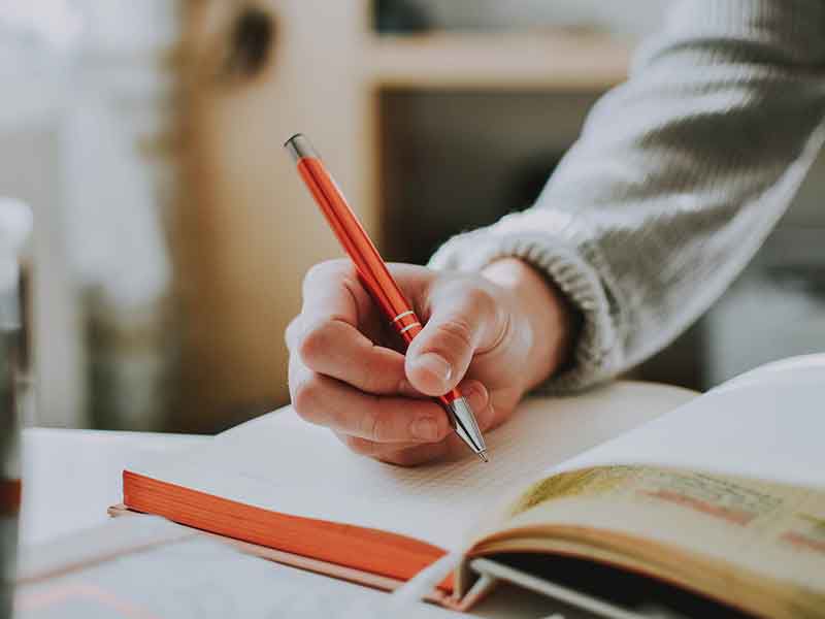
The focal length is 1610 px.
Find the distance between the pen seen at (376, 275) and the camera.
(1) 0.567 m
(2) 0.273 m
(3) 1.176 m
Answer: (1)
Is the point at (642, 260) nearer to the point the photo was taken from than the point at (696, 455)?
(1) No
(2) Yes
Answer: (1)
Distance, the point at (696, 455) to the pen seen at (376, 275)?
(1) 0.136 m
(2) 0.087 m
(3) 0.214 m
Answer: (1)
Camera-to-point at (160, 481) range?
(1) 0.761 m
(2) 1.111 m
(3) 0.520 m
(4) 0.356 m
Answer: (3)
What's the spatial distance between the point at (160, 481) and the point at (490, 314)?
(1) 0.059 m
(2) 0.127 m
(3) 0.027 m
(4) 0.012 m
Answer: (2)
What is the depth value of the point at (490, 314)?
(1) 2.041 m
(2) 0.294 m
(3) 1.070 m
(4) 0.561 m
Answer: (4)
